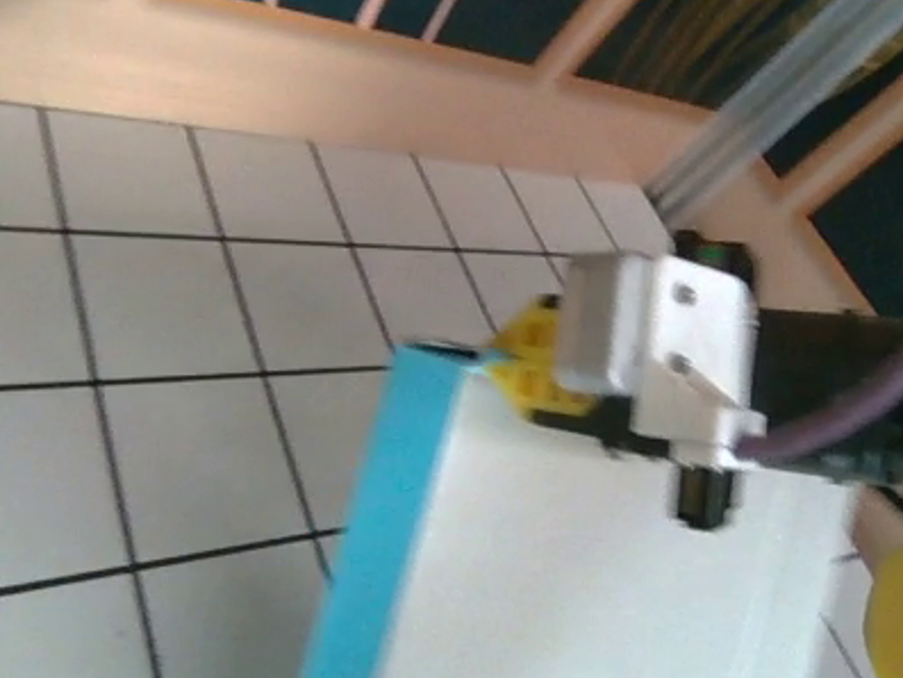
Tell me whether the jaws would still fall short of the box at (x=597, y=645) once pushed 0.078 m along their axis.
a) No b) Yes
b) Yes
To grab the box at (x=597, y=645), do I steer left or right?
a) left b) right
b) right
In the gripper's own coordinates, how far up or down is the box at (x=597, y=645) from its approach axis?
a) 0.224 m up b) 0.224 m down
b) 0.224 m down
